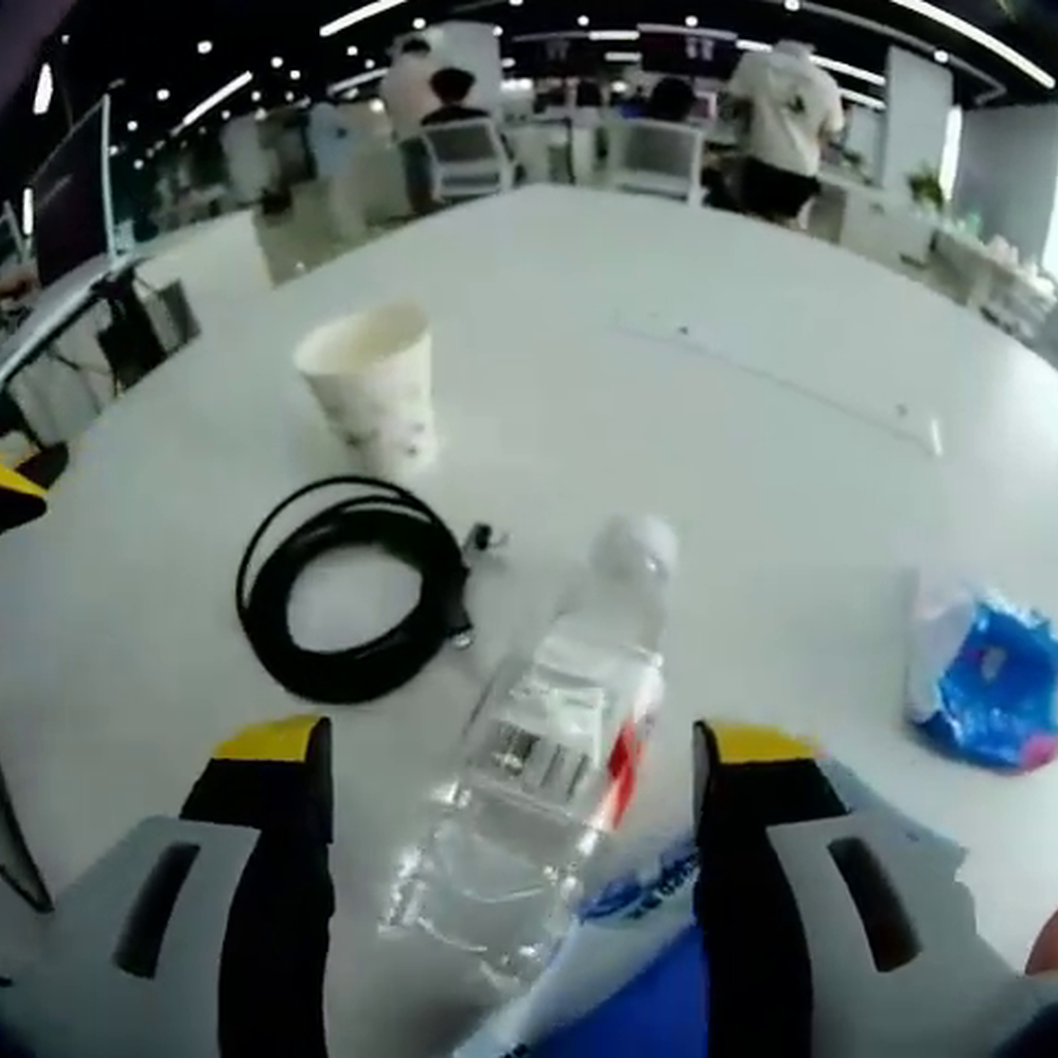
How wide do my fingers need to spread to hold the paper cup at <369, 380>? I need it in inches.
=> 2.2
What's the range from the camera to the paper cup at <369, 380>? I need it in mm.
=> 200
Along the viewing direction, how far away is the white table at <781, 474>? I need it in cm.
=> 23.4
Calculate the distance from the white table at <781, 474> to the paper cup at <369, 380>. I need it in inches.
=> 8.9
